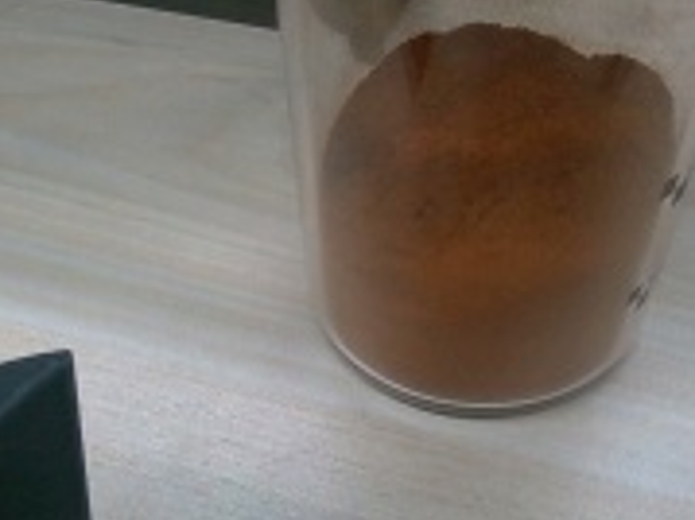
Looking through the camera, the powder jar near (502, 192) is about 126 mm away.
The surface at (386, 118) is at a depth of 125 mm.
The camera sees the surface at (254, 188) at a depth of 220 mm.
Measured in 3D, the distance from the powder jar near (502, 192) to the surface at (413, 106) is 19 mm.
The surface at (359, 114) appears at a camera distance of 128 mm.
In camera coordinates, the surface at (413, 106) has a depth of 122 mm.
